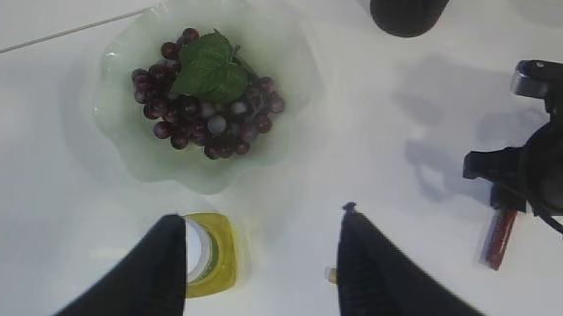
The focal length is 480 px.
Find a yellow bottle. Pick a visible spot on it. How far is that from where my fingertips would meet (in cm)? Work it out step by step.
Where the fingertips would meet: at (260, 249), depth ≈ 12.0 cm
Yellow bottle: at (216, 254), depth ≈ 32.3 cm
Ahead = object depth - fingertip depth = 32.3 - 12.0 = 20.3 cm
Right of the fingertips ≈ -2.6 cm
Down from the fingertips ≈ 5.7 cm
Straight-line distance = √(ahead² + right² + down²) = √(20.3² + (-2.6)² + 5.7²) = 21.2 cm
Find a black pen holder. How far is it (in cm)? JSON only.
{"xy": [405, 6], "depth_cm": 49.6}
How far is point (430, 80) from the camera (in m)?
0.532
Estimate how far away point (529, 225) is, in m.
0.475
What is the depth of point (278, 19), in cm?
56.4
